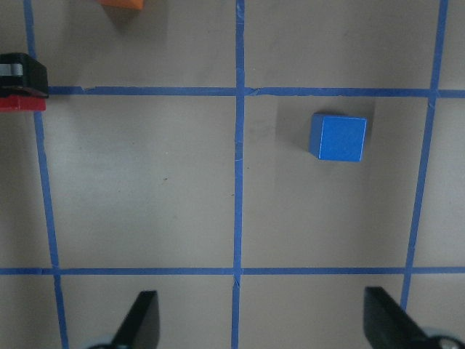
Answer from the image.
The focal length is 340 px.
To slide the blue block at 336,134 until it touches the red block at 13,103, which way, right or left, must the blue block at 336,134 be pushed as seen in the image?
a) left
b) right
a) left
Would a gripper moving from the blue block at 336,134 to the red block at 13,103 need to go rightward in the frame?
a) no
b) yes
a) no
